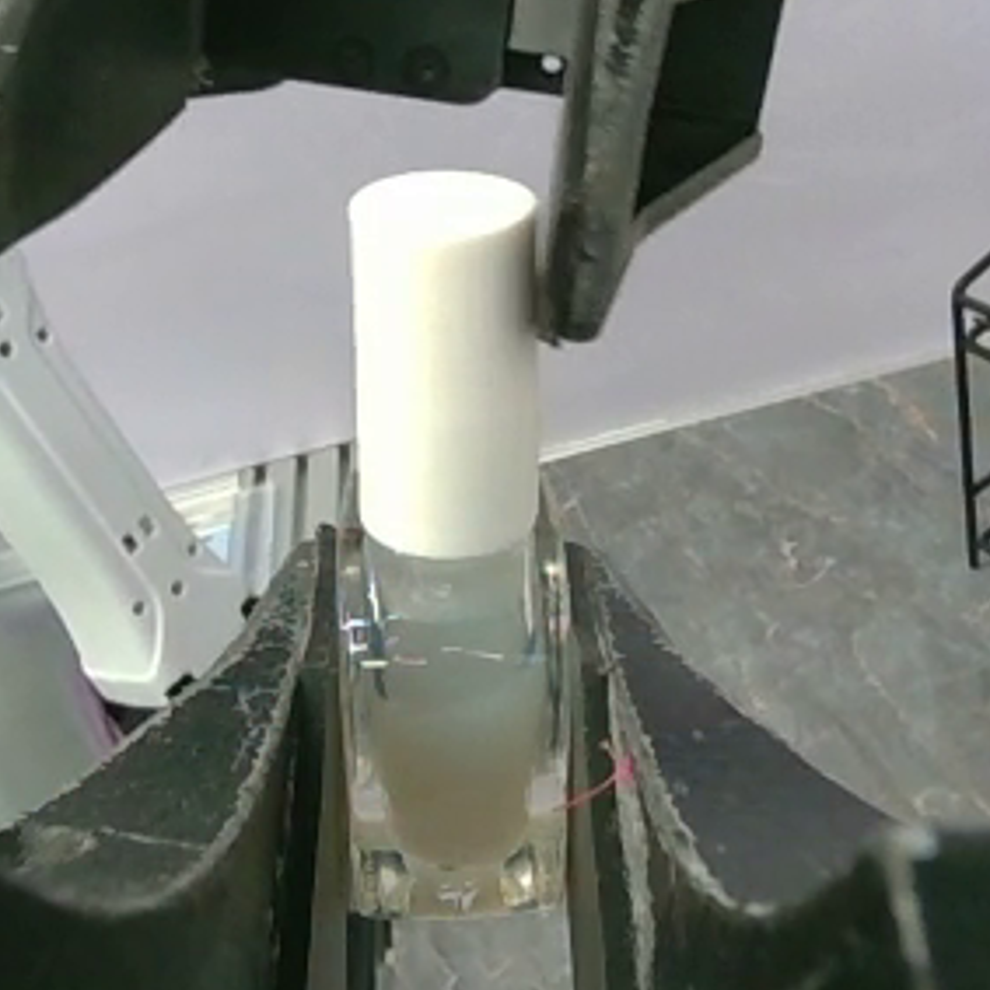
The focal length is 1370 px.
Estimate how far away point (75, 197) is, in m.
0.131
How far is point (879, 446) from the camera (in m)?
0.787
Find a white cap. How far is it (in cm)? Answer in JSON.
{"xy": [442, 239], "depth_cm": 10.6}
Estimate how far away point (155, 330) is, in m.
0.860
